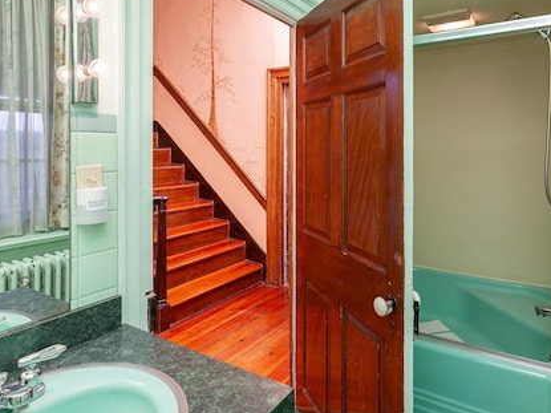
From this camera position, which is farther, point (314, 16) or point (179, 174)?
point (179, 174)

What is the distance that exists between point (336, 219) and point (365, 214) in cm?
20

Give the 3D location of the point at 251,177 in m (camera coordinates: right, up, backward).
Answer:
(-0.23, 0.31, -3.86)

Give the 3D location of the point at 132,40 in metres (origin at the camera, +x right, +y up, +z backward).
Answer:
(-0.40, 0.47, -1.07)

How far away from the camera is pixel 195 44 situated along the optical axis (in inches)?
158

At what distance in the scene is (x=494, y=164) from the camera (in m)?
2.30

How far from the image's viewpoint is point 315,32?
1604mm

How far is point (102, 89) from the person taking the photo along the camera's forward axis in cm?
105

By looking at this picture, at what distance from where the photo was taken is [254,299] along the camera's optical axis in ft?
11.4

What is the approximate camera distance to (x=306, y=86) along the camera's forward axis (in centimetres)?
170

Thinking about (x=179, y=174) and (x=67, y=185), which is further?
(x=179, y=174)

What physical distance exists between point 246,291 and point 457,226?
2.01 meters

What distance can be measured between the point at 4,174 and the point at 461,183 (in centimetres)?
241

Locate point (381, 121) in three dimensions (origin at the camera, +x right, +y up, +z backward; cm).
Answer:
(34, 27, -117)

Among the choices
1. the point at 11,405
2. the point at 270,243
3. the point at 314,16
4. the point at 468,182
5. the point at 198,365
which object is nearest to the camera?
the point at 11,405

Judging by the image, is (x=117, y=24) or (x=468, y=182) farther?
(x=468, y=182)

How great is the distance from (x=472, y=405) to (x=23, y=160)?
188 cm

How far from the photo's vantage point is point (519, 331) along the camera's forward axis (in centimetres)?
213

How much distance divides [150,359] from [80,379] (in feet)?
0.46

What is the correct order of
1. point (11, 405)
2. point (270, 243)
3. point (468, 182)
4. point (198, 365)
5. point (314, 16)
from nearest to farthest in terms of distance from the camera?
point (11, 405) < point (198, 365) < point (314, 16) < point (468, 182) < point (270, 243)

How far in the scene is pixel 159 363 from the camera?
92 centimetres

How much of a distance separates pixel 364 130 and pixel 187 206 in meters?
2.88

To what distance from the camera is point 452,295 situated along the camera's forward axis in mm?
2468
